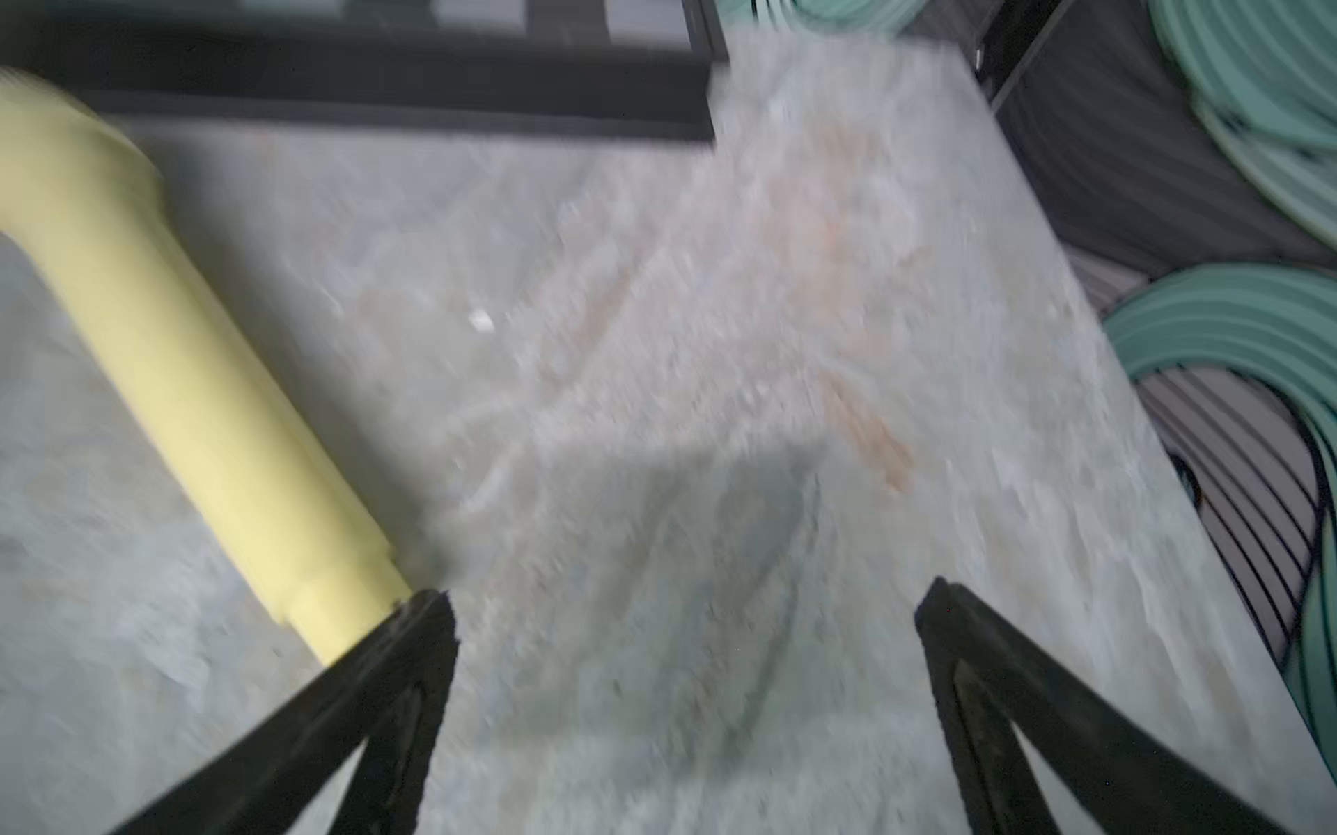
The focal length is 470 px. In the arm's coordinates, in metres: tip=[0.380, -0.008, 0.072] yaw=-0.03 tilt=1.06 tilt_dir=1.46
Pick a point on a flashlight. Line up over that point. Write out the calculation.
Flashlight: at (188, 375)
Where the gripper would land: (643, 709)
Gap right in the picture: about -0.154 m
Gap up in the picture: about 0.080 m
Picture right, in the arm's axes = (cos(yaw), sin(yaw)) = (cos(-0.03), sin(-0.03)) = (1.000, -0.030)
Picture up, in the arm's axes = (-sin(yaw), cos(yaw)) = (0.030, 1.000)
Move = gap right * picture right + gap up * picture up = -0.154 * (1.000, -0.030) + 0.080 * (0.030, 1.000) = (-0.152, 0.085) m
New position = tip + move = (0.380, -0.008) + (-0.152, 0.085) = (0.228, 0.077) m
Length of the move = sqrt((-0.152)^2 + 0.085^2) = 0.174 m
Already lined up (within 0.02 m)? 0.174 >= 0.02, so no
